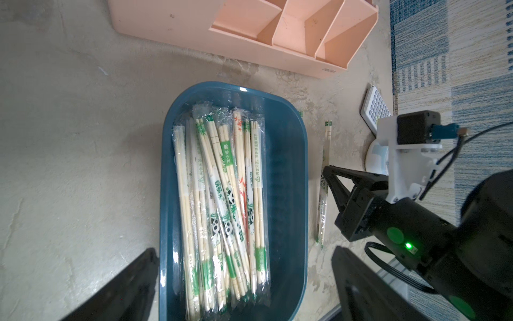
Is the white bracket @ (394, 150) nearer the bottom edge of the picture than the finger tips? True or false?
False
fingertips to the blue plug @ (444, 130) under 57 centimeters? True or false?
True
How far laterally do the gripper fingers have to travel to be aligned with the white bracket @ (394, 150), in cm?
16.2 centimeters to the right
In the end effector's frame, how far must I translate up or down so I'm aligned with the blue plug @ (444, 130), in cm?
2.7 centimeters up
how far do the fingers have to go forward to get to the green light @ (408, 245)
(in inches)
2.4 inches
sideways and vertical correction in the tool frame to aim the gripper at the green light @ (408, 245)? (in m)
0.163 meters to the right and 0.070 meters down
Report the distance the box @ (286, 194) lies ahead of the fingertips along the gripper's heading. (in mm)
131 millimeters
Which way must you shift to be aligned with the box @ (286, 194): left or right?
Right
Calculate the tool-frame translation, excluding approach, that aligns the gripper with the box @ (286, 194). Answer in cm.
5.0 centimeters to the right and 6.4 centimeters down
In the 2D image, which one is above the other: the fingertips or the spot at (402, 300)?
The fingertips
